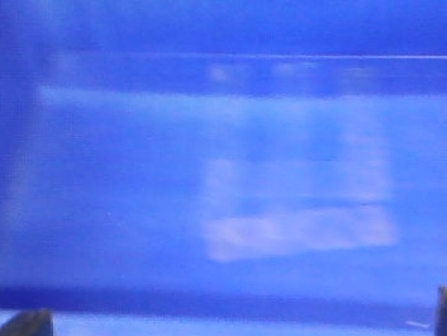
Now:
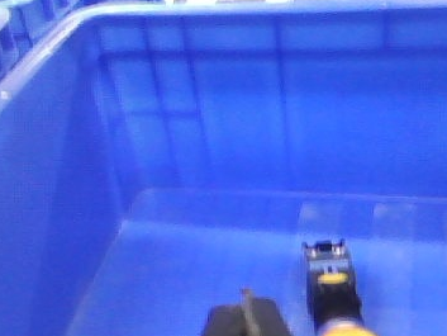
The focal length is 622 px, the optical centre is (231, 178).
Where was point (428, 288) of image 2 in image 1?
[320, 139]
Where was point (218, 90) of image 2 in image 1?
out of view
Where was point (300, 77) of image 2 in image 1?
out of view
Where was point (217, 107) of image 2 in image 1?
out of view
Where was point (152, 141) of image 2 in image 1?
[60, 7]
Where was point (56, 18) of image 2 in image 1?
out of view
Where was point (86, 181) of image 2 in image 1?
out of view
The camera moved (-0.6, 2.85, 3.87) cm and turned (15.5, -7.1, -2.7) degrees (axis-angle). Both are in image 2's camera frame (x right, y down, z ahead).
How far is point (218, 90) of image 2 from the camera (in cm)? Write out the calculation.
Match in image 1: out of view, so can't triangulate
Estimated depth ≈ 44.6 cm
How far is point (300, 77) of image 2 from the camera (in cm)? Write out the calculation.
Match in image 1: out of view, so can't triangulate
Estimated depth ≈ 42.6 cm
